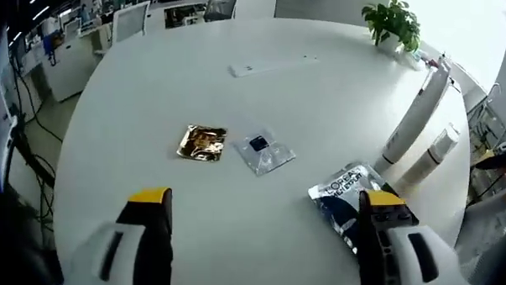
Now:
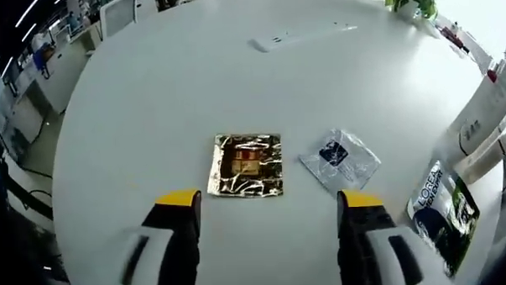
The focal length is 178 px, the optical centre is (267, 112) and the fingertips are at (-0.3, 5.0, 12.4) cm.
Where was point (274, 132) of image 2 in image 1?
[224, 127]
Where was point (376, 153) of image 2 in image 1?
[296, 150]
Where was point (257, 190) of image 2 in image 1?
[203, 157]
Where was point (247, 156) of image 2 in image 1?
[204, 138]
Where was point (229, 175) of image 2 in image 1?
[191, 147]
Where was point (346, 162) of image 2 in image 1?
[265, 150]
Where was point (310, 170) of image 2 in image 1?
[240, 151]
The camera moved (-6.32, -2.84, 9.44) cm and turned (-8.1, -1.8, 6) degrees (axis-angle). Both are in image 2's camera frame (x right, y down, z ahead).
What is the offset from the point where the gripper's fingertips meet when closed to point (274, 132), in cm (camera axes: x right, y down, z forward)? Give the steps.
Same point in image 1: (224, 127)
Lens distortion: small
With the camera's turn undone = (224, 127) rotated by (8.1, 1.8, -6) degrees = (230, 106)
Disparity in x = 230 - 274 = -44 px
Pixels from centre = 230 - 267 = -37 px
Depth = (focal length × move right - pixels from centre × move ahead) / disparity = (178 × (-6.32) - (-37) × 9.44) / (-44) = (-1124.96 - (-349.28)) / (-44) = -775.68 / (-44) = 17.6 cm
Right of the camera = (x - centre x) × depth / focal length = (274 - 267) × 17.6 / 178 = 0.7 cm
Down from the camera = (y - centre y) × depth / focal length = (132 - 112) × 17.6 / 178 = 2.0 cm
From the fingertips = (right, down, depth) - fingertips = (0.7, 2.0, 17.6) - (-0.3, 5.0, 12.4) = (1.0, -3.0, 5.2) cm
Between the fingers? no
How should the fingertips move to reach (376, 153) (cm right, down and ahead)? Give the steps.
Same point in image 1: (296, 150)
Lens distortion: too large to triangulate
Depth by eye ≈ 15.4 cm
Right of the camera ≈ 11.2 cm
Down from the camera ≈ 4.2 cm
From the fingertips = (right, down, depth) - fingertips = (11.2, 4.2, 15.4) - (-0.3, 5.0, 12.4) = (11.5, -0.8, 3.0) cm
Between the fingers? no
